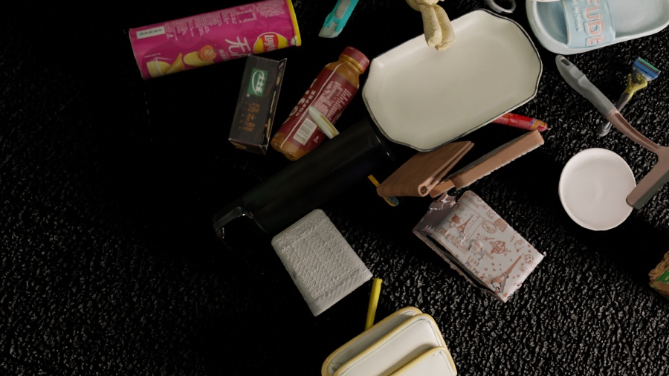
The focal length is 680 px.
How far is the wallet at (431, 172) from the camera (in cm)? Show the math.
Edges: (378, 194), (473, 143)
Physical size across the view: about 14.6 cm
Apparent size = sqrt((473 - 378)^2 + (194 - 143)^2) = 108 px
Depth = focal length * physical size / apparent size = 680 * 14.6 / 108 = 91.9 cm
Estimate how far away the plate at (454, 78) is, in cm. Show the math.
Edges: (372, 120), (531, 41)
Physical size across the view: about 25.5 cm
Apparent size = sqrt((531 - 372)^2 + (120 - 41)^2) = 178 px
Depth = focal length * physical size / apparent size = 680 * 25.5 / 178 = 97.4 cm
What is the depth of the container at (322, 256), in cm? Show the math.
Edges: (293, 223), (344, 297)
Physical size across the view: about 11.9 cm
Apparent size = sqrt((344 - 293)^2 + (297 - 223)^2) = 90 px
Depth = focal length * physical size / apparent size = 680 * 11.9 / 90 = 89.9 cm
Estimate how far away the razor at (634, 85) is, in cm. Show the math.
Edges: (645, 60), (600, 137)
Physical size across the view: about 13.7 cm
Apparent size = sqrt((645 - 600)^2 + (137 - 60)^2) = 89 px
Depth = focal length * physical size / apparent size = 680 * 13.7 / 89 = 104.7 cm
